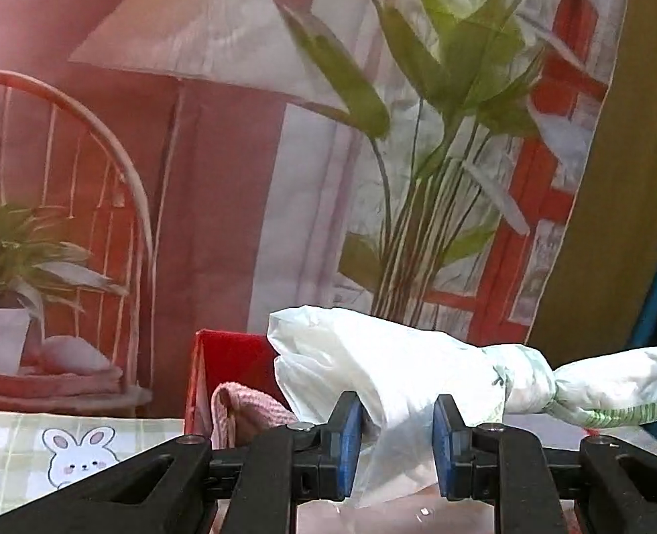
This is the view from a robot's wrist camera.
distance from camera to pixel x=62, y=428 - 16.6 inches.
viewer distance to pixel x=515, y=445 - 3.6 inches.
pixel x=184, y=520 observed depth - 3.0 inches.
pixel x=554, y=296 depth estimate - 25.9 inches.
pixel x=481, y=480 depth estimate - 3.7 inches.
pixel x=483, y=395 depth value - 5.8 inches.
